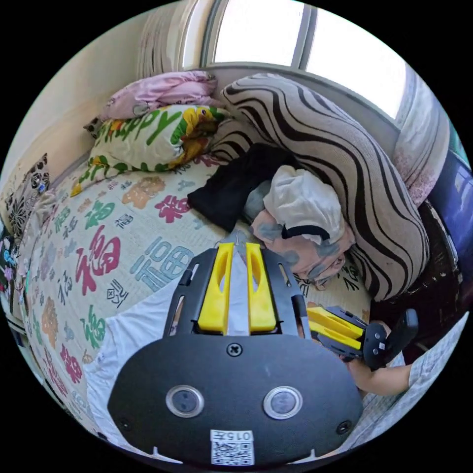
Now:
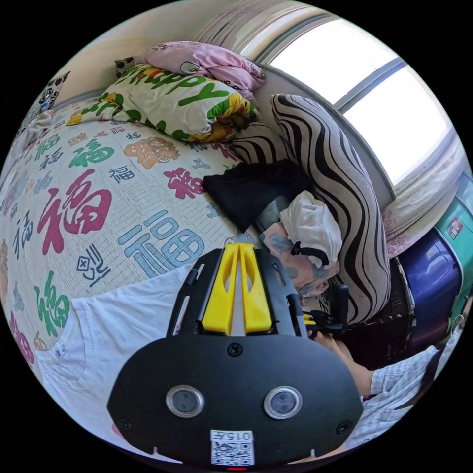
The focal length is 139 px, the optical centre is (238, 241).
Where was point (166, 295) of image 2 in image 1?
[167, 303]
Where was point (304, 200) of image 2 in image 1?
[280, 176]
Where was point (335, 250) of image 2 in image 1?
[332, 218]
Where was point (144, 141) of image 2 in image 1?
[135, 185]
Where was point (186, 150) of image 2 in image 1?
[171, 176]
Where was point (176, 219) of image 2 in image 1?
[168, 241]
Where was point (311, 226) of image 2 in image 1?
[290, 203]
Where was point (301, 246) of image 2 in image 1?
[287, 227]
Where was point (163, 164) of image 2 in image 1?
[153, 198]
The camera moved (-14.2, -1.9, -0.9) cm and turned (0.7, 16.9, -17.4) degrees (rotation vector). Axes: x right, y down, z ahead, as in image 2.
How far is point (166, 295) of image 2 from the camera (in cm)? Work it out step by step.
Same point in image 1: (167, 303)
Lens distortion: too large to triangulate
Depth ≈ 22.5 cm
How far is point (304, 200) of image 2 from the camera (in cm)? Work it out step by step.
Same point in image 1: (280, 176)
Lens distortion: too large to triangulate
Depth ≈ 37.5 cm
